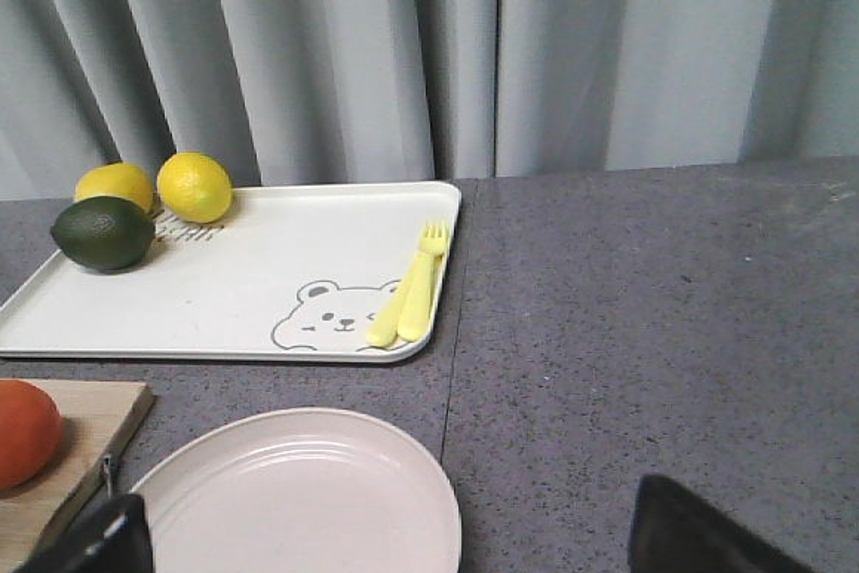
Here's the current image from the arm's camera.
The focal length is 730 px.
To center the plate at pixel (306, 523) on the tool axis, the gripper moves 5.0 centimetres left and 17.4 centimetres down.
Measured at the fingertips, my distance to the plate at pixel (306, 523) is 31.4 centimetres.
